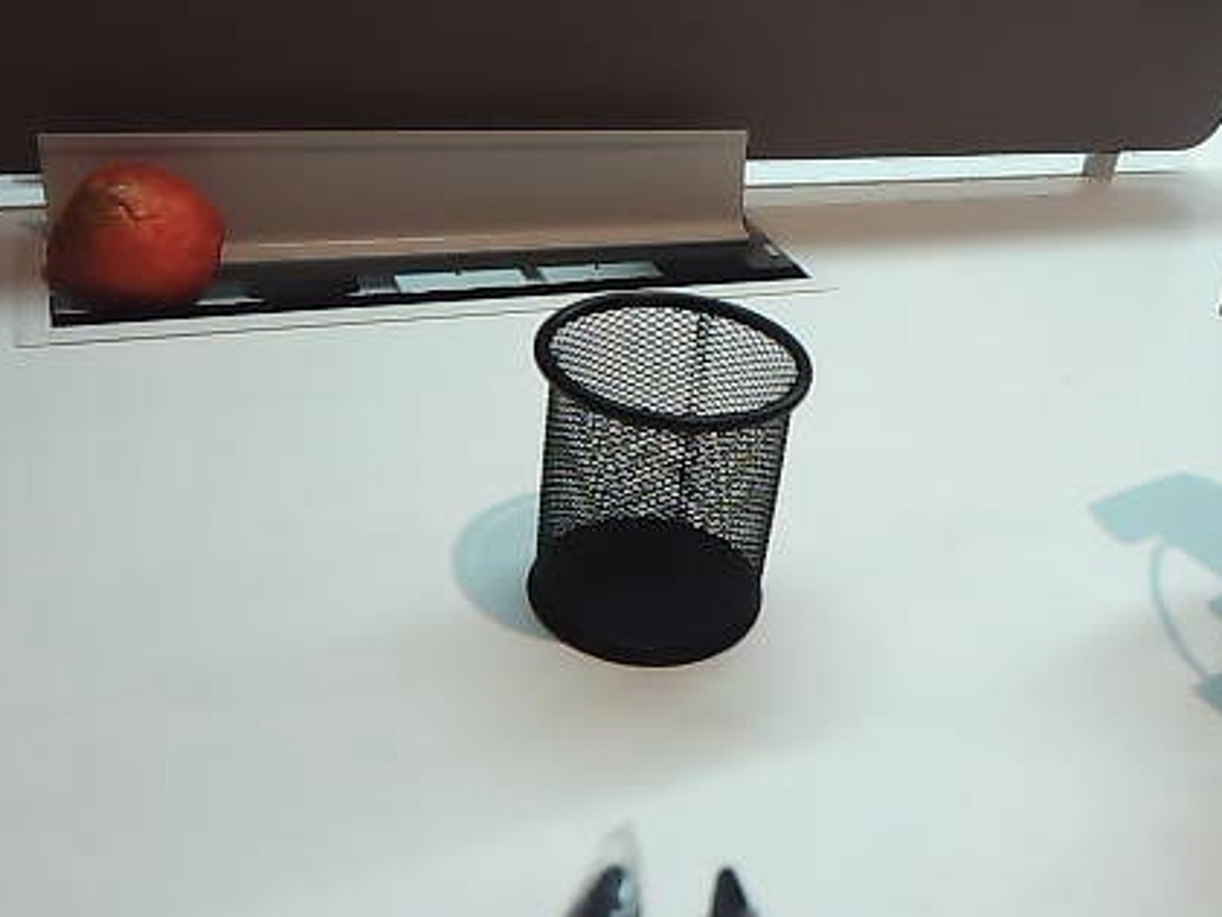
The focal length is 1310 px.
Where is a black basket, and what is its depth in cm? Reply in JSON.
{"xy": [674, 390], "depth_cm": 47.1}
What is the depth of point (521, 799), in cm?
38.3
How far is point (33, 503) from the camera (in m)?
0.47
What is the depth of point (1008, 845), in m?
0.39
